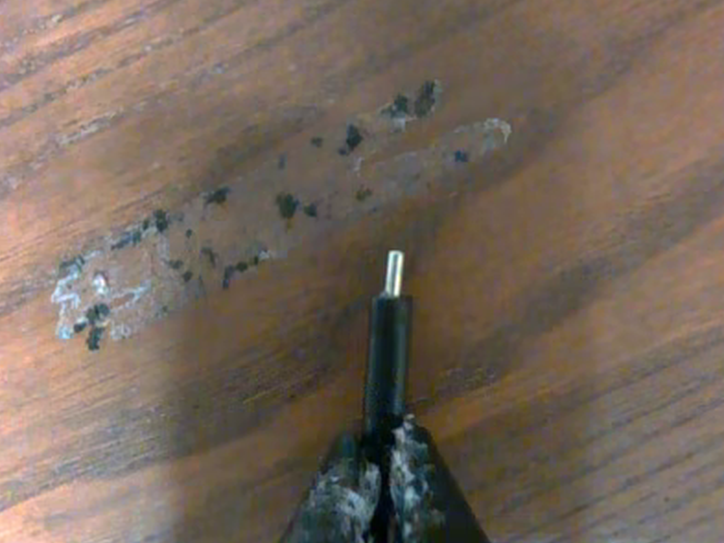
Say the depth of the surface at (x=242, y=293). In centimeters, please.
The surface at (x=242, y=293) sits about 10.3 centimeters away.
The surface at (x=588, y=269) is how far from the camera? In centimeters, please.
The camera is 9.9 centimeters from the surface at (x=588, y=269).
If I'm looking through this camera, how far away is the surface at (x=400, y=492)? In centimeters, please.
It's 7.4 centimeters away.
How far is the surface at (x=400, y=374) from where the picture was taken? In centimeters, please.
Approximately 9.7 centimeters.
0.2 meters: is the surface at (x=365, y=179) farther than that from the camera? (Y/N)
N
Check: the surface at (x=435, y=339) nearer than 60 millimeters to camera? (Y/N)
N
